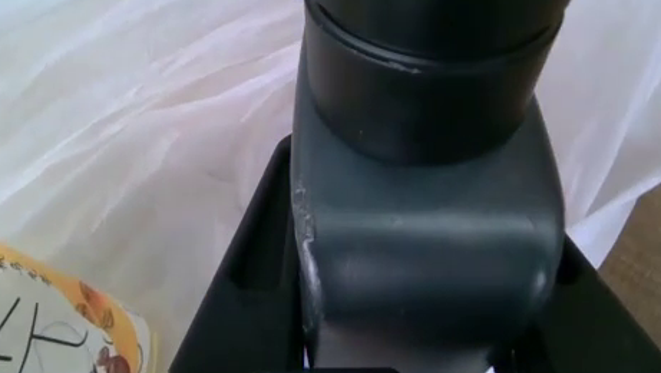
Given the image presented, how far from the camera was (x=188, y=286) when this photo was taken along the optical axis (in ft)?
0.653

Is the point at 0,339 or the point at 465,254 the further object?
the point at 0,339

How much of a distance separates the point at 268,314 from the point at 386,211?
0.028m

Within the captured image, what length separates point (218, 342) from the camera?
2.94 inches

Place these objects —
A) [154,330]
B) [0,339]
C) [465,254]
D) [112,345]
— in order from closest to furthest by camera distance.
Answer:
[465,254] → [0,339] → [112,345] → [154,330]

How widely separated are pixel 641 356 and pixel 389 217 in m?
0.046

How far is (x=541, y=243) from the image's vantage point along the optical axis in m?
0.065

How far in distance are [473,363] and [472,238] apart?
0.103 feet

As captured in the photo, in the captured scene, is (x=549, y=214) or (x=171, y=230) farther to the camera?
(x=171, y=230)

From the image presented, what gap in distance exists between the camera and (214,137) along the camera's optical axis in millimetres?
216

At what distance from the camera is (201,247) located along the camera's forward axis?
20.4cm

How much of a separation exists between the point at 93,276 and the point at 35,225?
3.4 cm

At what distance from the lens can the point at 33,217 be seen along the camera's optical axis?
20.6cm

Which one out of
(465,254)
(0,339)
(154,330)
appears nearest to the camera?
(465,254)

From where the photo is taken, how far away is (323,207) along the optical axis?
2.62 inches

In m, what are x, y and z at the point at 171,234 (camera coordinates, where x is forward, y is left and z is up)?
(0.205, 0.068, -0.021)

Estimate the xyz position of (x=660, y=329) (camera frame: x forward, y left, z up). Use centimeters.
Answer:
(19.3, -13.7, -5.9)

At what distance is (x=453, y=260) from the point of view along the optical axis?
0.212 ft

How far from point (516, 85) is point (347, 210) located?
2.8 centimetres

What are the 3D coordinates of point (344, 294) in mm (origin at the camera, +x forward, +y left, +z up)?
(67, -2, -15)

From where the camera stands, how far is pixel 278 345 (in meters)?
0.074

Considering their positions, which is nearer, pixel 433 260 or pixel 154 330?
pixel 433 260
